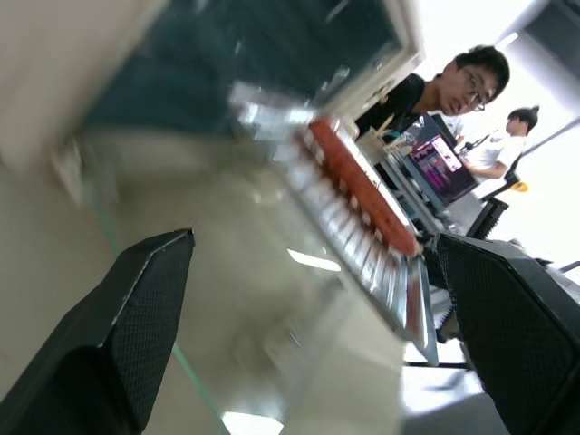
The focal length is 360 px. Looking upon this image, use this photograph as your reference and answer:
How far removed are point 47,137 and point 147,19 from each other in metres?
0.07

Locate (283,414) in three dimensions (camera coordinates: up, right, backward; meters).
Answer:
(-0.125, -0.005, -0.226)

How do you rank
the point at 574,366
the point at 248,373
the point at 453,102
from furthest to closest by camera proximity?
the point at 453,102 → the point at 248,373 → the point at 574,366

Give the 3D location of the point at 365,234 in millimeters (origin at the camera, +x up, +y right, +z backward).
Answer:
(-10, 47, -226)

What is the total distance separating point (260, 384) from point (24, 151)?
0.18 metres

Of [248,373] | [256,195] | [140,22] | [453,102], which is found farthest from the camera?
[453,102]

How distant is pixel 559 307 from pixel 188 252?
8.6 centimetres

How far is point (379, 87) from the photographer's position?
38.5cm

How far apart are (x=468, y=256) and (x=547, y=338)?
0.03m

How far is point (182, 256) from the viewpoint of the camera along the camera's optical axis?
93 mm

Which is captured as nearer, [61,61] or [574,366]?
[574,366]

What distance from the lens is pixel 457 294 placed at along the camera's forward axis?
0.09m

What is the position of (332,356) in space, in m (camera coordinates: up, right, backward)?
(-0.117, 0.035, -0.301)

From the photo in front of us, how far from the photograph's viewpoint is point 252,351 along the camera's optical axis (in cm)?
23.5

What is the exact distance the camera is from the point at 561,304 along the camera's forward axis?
0.06 metres

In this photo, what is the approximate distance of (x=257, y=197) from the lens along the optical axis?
0.36 meters

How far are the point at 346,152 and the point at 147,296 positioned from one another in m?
0.20

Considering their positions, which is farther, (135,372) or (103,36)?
(103,36)

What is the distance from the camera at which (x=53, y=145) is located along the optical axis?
0.16 metres

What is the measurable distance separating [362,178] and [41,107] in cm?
18.5

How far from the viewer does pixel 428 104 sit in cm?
109.8

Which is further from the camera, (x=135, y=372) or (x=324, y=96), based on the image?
(x=324, y=96)

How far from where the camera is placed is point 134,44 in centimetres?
12.8
